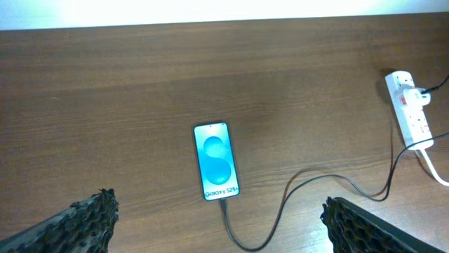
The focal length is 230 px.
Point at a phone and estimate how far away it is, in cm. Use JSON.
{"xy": [211, 133], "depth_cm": 49.7}
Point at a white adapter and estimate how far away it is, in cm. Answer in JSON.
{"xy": [409, 100], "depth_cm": 55.2}
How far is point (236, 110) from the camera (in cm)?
52.9
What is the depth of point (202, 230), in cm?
45.9
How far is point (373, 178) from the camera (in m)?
0.549
